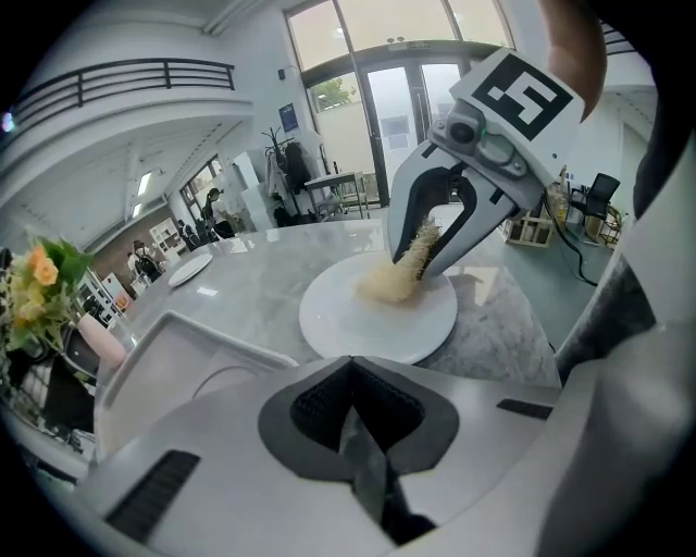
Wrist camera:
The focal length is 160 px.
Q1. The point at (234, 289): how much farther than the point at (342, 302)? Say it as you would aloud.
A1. Eight centimetres

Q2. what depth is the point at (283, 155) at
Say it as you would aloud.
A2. Two hundred four centimetres

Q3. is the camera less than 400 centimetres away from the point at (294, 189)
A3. Yes

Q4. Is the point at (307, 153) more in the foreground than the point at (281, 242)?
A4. No

